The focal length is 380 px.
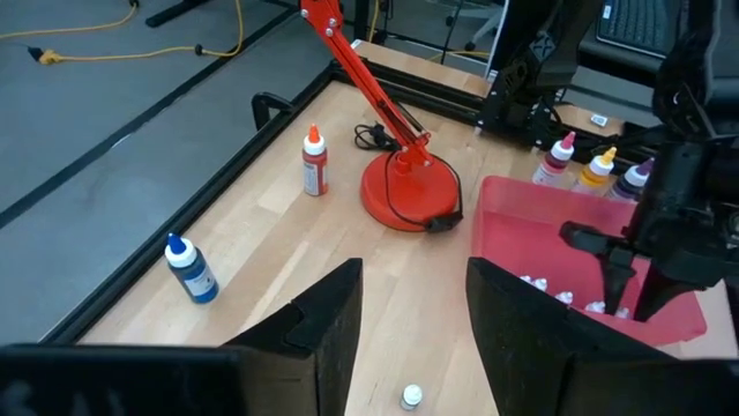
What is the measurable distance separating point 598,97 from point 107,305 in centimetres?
262.1

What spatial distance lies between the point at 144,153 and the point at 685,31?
184.4cm

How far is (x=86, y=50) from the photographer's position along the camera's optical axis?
2.100m

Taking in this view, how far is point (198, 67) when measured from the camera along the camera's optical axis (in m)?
2.113

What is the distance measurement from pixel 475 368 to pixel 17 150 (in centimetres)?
205.1

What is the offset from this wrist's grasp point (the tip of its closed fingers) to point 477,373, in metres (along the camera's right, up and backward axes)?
(0.109, -0.165, -0.312)

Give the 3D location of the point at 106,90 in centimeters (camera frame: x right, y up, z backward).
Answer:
(-136.8, 62.1, -190.0)

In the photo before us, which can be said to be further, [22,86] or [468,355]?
[22,86]

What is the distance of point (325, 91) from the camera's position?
2.400ft

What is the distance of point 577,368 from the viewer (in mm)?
56

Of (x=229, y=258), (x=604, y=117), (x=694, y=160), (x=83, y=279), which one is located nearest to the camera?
(x=694, y=160)

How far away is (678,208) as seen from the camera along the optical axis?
1.212 ft

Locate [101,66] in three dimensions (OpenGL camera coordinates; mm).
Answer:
(-1488, 795, -2023)

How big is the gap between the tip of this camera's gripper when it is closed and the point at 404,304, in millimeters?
371

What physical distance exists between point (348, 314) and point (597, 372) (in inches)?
1.94

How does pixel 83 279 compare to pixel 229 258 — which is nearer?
pixel 229 258

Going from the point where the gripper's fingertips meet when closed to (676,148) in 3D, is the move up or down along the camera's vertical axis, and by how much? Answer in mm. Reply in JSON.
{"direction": "up", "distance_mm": 83}

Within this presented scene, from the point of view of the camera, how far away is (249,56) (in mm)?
2237

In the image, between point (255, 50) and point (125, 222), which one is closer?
point (125, 222)

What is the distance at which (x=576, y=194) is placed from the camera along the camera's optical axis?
52.3 cm

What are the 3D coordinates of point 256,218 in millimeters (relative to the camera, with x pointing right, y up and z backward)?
(-164, -10, -528)

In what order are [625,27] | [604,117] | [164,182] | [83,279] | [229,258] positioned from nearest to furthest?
1. [229,258]
2. [604,117]
3. [625,27]
4. [83,279]
5. [164,182]

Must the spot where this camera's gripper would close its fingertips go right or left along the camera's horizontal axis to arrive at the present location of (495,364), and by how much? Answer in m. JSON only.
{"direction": "right", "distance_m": 0.018}

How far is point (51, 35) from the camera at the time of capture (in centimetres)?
215.3

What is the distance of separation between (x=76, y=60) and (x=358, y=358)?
2482 millimetres

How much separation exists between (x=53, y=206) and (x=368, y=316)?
1.579 metres

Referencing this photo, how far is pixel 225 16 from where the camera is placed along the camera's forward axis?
98.61 inches
